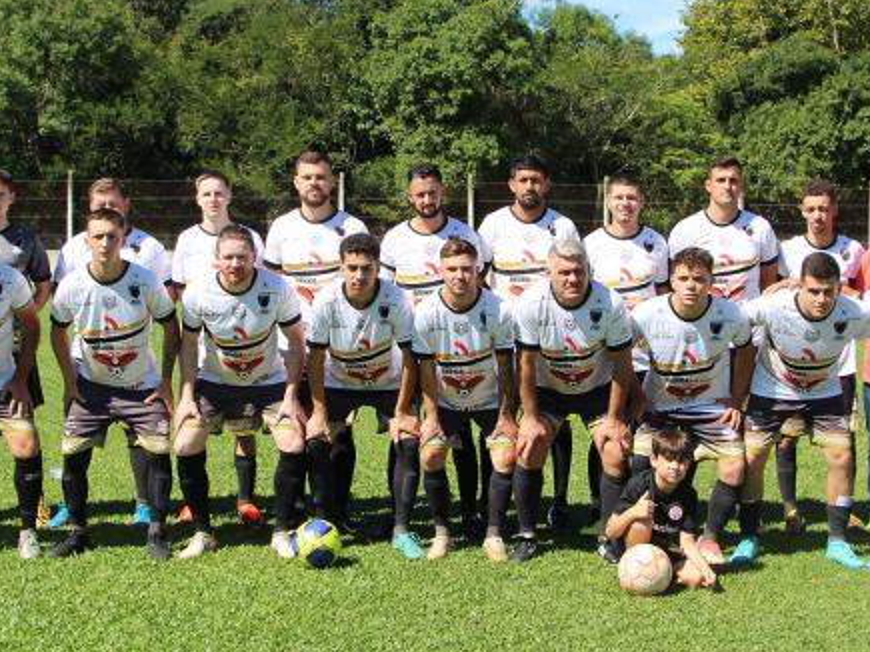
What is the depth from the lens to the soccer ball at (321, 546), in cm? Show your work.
Opposite edges: (318, 518), (318, 569)
Real size across the line of sight ~ 24.8 cm
Size in the image = 569 - 518 = 51 px
Focal length ~ 1140 px
Depth = focal length * real size / size in the image = 1140 * 24.8 / 51 = 554.4 cm
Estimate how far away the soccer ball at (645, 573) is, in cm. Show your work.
Opposite edges: (616, 570), (673, 570)
Real size across the line of sight ~ 24.9 cm
Size in the image = 673 - 616 = 57 px
Depth = focal length * real size / size in the image = 1140 * 24.9 / 57 = 498.0 cm
